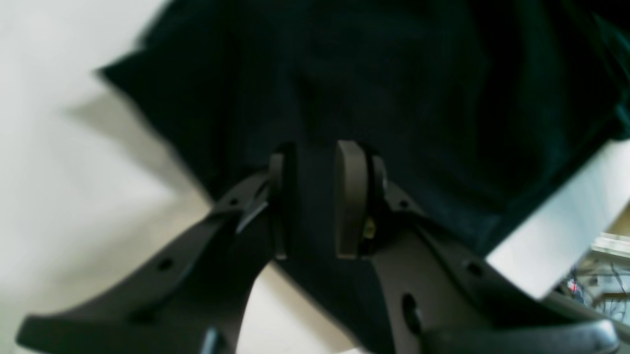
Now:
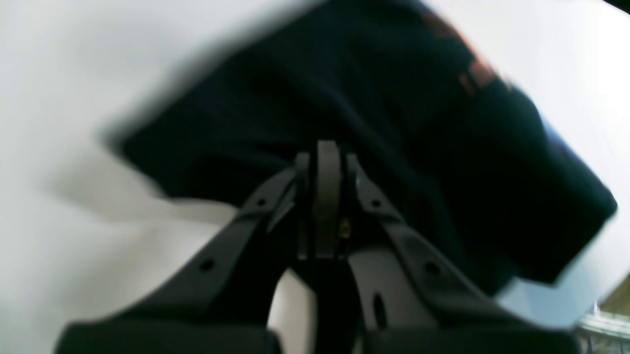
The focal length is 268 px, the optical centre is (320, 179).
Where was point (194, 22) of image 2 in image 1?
out of view
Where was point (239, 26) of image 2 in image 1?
out of view
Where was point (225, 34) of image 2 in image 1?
out of view
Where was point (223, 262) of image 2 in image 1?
on the gripper
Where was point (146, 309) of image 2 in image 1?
on the gripper
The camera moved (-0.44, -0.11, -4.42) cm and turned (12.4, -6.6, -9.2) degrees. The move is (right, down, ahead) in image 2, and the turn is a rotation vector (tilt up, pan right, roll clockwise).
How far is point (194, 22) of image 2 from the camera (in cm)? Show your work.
Same point in image 1: out of view, so can't triangulate
Estimated depth ≈ 23.8 cm
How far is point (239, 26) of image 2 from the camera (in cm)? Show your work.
Same point in image 1: out of view, so can't triangulate
Estimated depth ≈ 23.4 cm
